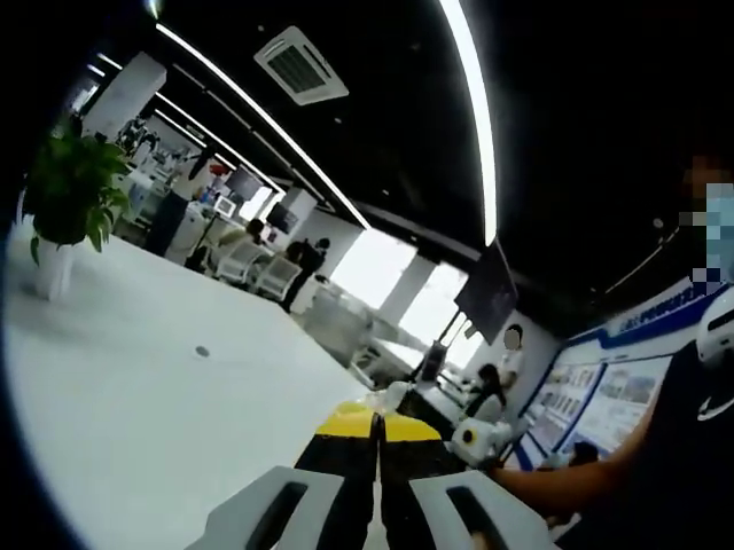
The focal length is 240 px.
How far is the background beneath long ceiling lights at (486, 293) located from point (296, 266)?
approx. 2.59 m

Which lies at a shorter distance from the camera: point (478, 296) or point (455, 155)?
point (478, 296)

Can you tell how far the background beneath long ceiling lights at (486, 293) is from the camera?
approx. 1.07 m

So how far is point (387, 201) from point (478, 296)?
approx. 3.99 m

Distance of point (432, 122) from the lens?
approx. 2.09 m

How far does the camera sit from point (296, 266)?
approx. 3.07 m

